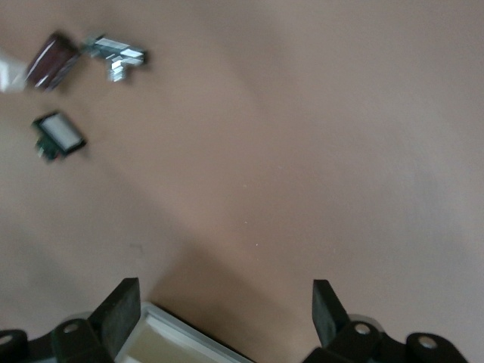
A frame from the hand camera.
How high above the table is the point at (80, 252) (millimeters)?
approx. 0mm
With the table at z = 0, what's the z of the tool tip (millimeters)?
approx. 184mm
